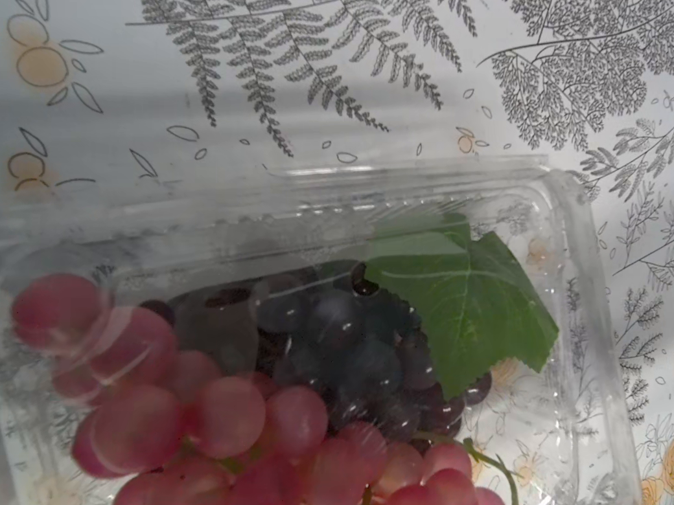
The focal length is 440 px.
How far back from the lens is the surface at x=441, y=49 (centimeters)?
20.0 cm
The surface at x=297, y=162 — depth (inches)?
7.1 in
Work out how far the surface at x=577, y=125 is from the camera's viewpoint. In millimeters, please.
223 mm
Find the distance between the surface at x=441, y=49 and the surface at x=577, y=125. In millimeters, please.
87 mm
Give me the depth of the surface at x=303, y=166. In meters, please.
0.182 m
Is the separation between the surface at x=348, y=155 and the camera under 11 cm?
No
